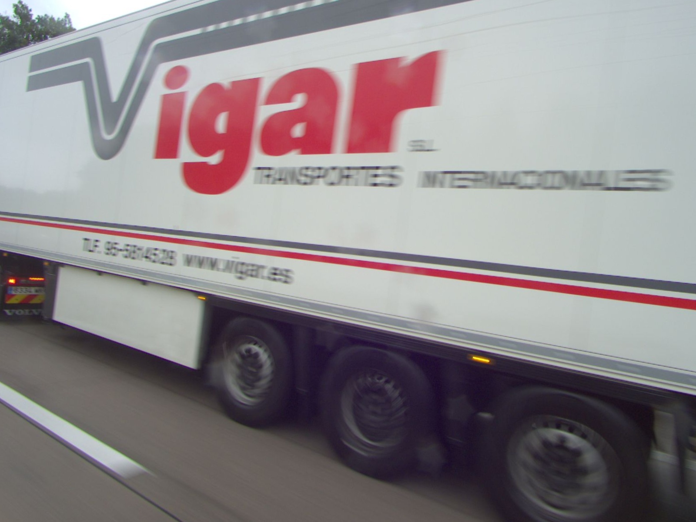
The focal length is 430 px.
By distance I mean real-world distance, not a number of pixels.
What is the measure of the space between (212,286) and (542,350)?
287cm

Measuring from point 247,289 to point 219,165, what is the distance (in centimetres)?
120

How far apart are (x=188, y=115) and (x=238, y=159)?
898 millimetres

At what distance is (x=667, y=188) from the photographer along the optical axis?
86.9 inches

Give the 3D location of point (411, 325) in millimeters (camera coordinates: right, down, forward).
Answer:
(436, 422, 2891)

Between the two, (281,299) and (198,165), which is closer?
(281,299)

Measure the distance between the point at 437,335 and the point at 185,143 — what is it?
10.5ft

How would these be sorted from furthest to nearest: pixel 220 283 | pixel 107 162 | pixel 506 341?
pixel 107 162
pixel 220 283
pixel 506 341

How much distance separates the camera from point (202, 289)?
4057 millimetres

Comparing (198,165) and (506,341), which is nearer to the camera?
(506,341)

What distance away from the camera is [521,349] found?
2.41 m

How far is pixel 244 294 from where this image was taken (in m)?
3.78

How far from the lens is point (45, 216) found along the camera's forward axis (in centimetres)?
607

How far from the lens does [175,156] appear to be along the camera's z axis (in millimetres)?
4495

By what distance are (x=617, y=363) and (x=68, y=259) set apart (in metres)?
5.94

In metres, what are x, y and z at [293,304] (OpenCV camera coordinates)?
(-0.43, 0.34, 3.47)

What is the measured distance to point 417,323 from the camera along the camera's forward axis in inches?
113

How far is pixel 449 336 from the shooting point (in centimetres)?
273

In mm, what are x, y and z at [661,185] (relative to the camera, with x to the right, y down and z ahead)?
(1684, -386, 2219)

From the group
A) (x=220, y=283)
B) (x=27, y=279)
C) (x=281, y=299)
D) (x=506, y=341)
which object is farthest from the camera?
(x=27, y=279)

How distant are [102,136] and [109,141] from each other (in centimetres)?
16

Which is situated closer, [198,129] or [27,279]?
[198,129]

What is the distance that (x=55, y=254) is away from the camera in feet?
18.6
